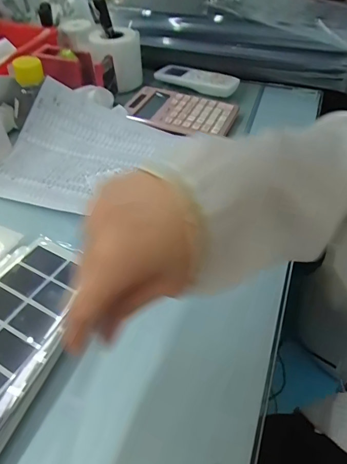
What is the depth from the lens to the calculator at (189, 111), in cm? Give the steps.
Edge pixels: (127, 102), (233, 123)
Real size across the line of sight ≈ 18.2 cm
Size in pixels = sqrt((233 - 127)^2 + (123 - 102)^2) = 108 px
Focal length ≈ 360 px
Depth = focal length * real size / size in pixels = 360 * 18.2 / 108 = 60.7 cm
